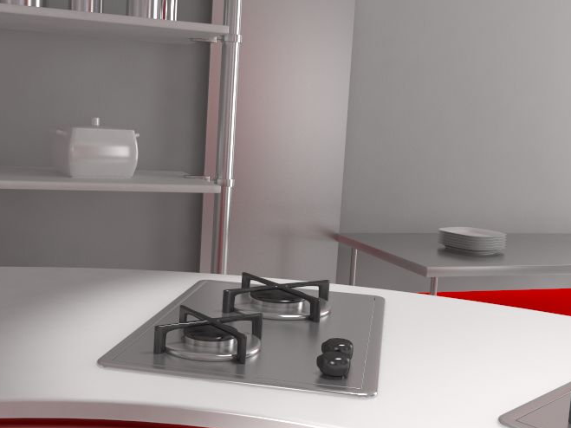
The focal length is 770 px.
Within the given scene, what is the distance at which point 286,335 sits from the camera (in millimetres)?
964

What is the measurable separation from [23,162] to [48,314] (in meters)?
1.94

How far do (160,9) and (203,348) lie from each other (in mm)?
1799

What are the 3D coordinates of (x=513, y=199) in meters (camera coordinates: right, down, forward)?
(1.07, -0.07, 3.63)

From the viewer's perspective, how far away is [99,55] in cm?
285

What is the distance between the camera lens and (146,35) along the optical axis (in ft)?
8.70

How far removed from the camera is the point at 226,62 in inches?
106

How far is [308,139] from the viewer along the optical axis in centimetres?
313

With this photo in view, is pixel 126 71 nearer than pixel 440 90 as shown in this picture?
Yes

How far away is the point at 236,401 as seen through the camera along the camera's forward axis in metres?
0.75

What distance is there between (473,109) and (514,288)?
2.93 feet

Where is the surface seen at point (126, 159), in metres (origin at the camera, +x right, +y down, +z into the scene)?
(-0.53, -0.18, 2.52)

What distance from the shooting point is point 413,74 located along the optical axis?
335 centimetres

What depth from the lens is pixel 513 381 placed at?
0.86 m

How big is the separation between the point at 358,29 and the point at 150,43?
0.88 metres

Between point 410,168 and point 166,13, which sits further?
point 410,168

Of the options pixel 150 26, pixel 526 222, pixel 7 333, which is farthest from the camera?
pixel 526 222

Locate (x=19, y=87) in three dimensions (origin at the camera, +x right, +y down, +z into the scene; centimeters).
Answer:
(-97, -46, 276)

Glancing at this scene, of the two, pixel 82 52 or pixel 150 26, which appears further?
pixel 82 52

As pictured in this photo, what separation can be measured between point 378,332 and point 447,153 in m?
2.57

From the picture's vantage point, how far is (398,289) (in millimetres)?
3468

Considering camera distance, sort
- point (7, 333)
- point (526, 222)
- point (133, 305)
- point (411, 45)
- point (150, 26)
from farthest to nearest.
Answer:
point (526, 222)
point (411, 45)
point (150, 26)
point (133, 305)
point (7, 333)

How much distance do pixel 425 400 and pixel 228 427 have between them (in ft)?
0.67
